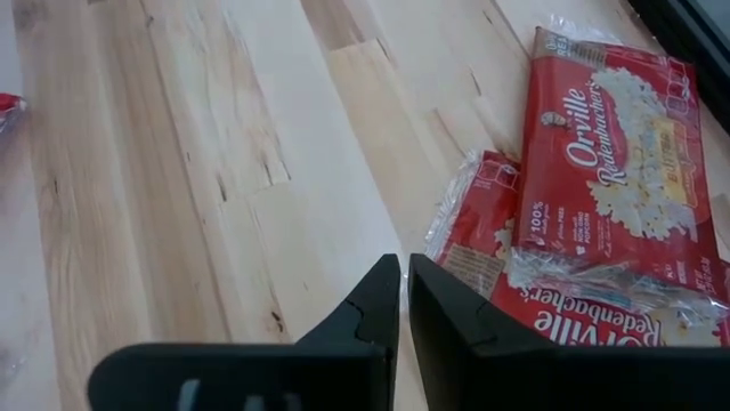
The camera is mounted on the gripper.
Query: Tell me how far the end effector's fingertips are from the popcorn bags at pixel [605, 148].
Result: 16.4 cm
